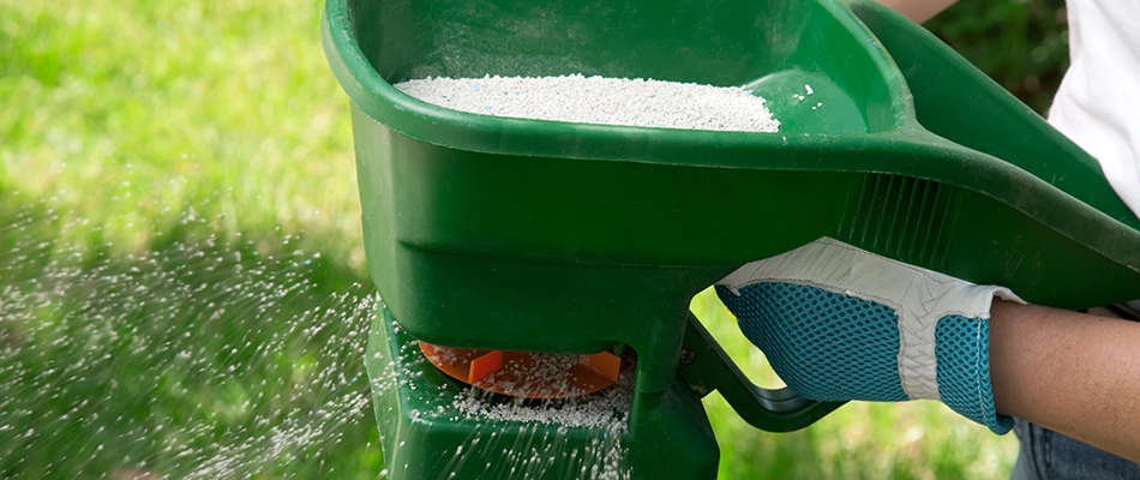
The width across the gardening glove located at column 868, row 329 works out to 85 millimeters.
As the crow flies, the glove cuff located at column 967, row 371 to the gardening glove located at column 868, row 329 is 62 millimeters.
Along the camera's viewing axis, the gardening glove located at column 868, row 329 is 1038 millimeters out.
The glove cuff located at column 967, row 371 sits 1023 millimeters from the camera.
